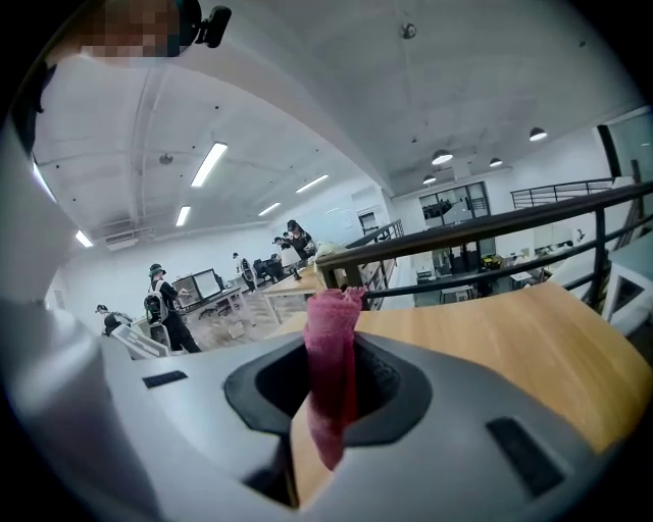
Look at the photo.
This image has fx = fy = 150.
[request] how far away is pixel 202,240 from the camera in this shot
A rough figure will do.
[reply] I'd say 448 cm.
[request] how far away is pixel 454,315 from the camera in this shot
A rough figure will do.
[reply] I'd say 40 cm.
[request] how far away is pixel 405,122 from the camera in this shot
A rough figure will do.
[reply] I'd say 283 cm.
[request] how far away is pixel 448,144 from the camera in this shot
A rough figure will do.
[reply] I'd say 367 cm.
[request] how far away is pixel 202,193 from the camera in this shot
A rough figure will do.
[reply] I'd say 382 cm.
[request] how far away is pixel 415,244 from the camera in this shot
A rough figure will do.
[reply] I'd say 56 cm.
